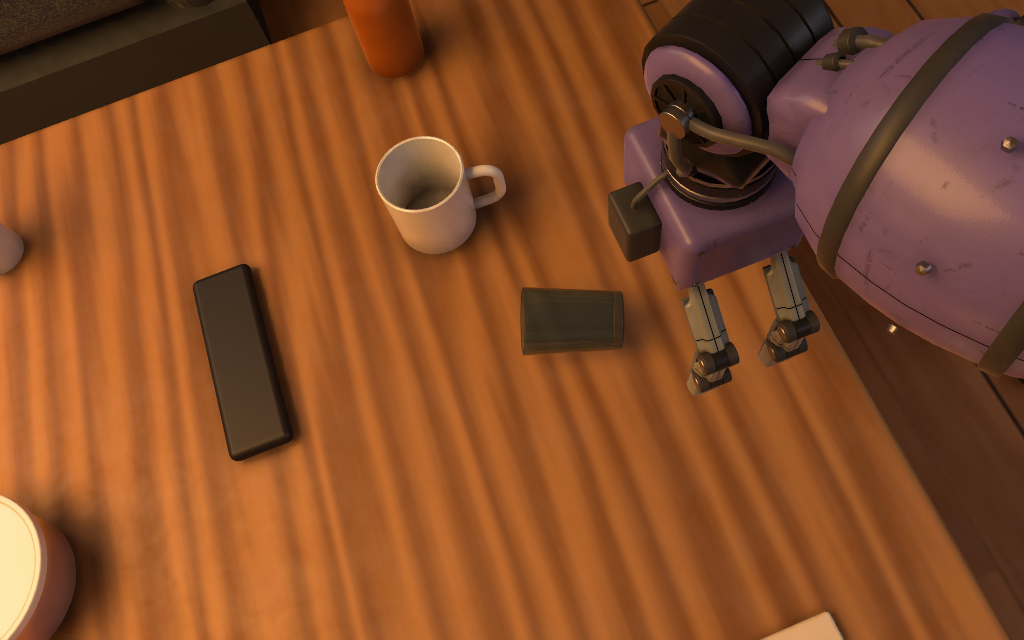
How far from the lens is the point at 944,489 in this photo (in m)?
1.184

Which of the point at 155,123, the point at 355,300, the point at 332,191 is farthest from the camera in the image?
the point at 155,123

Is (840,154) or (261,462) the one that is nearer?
(840,154)

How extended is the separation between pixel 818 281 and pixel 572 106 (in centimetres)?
57.9

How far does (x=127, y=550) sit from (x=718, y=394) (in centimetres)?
57.9

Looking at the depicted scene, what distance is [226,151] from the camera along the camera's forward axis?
996 millimetres

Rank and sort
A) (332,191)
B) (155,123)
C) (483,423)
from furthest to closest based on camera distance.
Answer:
(155,123) → (332,191) → (483,423)

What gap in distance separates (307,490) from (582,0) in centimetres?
64.2

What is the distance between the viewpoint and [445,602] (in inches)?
29.95

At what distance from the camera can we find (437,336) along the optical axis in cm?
86.7

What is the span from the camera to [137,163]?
100.6 centimetres

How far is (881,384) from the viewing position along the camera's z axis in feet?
4.114

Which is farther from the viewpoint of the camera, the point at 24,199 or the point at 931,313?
the point at 24,199

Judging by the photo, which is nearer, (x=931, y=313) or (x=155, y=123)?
(x=931, y=313)

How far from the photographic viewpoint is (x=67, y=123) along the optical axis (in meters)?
1.045

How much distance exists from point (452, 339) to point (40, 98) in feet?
3.541

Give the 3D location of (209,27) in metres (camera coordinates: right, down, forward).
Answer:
(-0.528, -0.510, 1.499)

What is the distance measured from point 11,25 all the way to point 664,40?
1.387m

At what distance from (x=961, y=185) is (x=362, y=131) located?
0.777 m

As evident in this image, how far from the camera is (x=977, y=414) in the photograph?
4.001ft

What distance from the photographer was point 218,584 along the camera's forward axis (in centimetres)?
79.3

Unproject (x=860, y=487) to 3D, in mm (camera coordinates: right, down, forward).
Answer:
(306, 147, 756)

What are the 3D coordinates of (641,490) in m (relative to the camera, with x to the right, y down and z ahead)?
(0.117, 0.155, 0.779)
